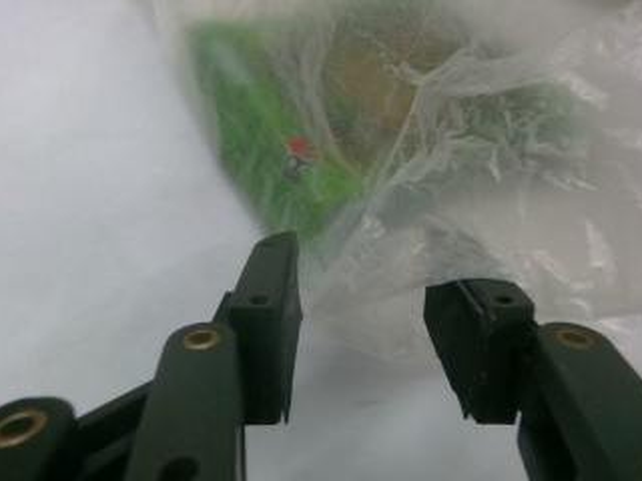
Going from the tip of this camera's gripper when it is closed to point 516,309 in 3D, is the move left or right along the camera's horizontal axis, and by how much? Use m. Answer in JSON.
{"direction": "right", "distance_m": 0.023}

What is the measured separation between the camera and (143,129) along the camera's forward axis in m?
0.187

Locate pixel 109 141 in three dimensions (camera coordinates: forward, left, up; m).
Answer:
(0.182, 0.089, 0.042)

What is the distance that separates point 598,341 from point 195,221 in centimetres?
13.6

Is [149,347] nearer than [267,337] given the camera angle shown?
No

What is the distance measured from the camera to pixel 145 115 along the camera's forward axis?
0.191 metres

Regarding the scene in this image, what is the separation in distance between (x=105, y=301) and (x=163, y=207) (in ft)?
0.136

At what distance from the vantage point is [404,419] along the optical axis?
138 mm

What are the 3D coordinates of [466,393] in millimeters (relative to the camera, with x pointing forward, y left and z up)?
(79, -27, -28)

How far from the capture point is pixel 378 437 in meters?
0.135

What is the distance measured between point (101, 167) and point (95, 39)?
82 millimetres

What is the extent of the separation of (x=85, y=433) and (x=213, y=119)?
0.484ft

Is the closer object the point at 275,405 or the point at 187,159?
the point at 275,405

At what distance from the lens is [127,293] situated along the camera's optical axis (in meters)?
0.151

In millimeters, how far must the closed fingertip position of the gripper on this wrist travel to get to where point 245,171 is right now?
80

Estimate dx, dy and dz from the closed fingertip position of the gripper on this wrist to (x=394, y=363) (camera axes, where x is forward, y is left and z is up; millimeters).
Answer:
(28, -14, -33)

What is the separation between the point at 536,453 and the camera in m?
0.065

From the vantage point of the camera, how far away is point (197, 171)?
17.9cm

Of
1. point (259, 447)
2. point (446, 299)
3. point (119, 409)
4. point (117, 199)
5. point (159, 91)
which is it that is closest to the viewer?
point (119, 409)

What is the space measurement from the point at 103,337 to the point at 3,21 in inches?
7.06

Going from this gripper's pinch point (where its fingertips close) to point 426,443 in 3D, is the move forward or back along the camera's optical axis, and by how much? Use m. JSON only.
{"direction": "forward", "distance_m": 0.022}

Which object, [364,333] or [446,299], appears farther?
[364,333]

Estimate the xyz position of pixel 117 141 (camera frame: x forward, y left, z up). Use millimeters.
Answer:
(182, 86, 42)

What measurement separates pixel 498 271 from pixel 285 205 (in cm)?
9.3

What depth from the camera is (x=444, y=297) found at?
0.303ft

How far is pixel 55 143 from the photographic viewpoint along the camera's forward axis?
7.05 inches

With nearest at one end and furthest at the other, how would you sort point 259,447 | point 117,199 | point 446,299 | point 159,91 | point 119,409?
point 119,409
point 446,299
point 259,447
point 117,199
point 159,91
